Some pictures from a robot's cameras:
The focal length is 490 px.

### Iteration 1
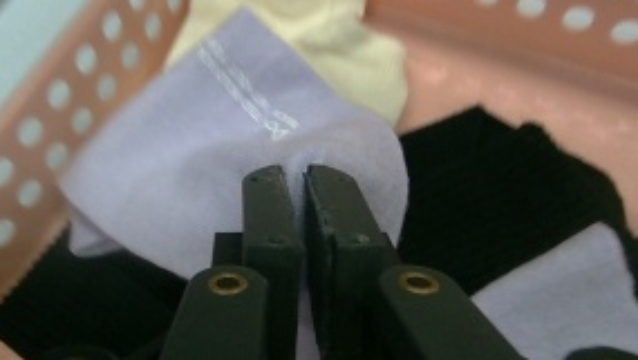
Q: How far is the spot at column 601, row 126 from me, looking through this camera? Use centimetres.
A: 17.6
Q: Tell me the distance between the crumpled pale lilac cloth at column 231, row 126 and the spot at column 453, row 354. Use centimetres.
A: 11.6
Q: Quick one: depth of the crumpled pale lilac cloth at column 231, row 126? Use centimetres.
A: 15.8

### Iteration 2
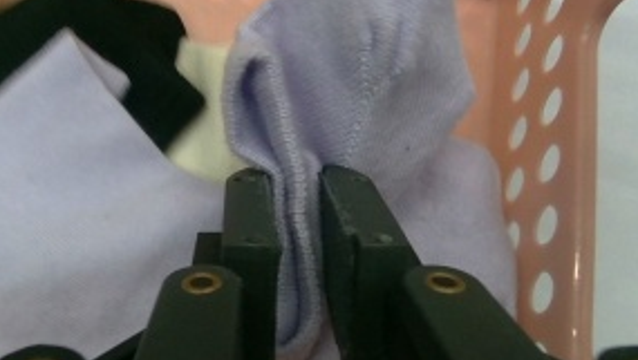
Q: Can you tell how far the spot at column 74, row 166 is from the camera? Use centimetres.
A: 11.4
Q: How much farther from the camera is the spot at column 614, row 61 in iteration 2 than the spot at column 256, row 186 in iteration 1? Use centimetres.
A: 7.4
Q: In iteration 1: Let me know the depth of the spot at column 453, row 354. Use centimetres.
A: 5.8
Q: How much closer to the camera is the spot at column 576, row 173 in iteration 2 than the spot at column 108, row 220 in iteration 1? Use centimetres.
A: 2.6
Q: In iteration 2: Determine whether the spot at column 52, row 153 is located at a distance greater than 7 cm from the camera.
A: Yes.
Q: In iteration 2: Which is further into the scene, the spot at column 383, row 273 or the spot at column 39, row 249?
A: spot at column 39, row 249
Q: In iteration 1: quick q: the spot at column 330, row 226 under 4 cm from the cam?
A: No.
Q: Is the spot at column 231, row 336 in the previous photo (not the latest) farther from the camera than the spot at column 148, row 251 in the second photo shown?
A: No.
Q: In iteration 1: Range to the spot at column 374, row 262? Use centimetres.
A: 7.9
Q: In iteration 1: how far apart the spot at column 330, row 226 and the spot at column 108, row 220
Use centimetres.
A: 8.2
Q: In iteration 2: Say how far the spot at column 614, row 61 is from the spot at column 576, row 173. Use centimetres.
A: 8.6
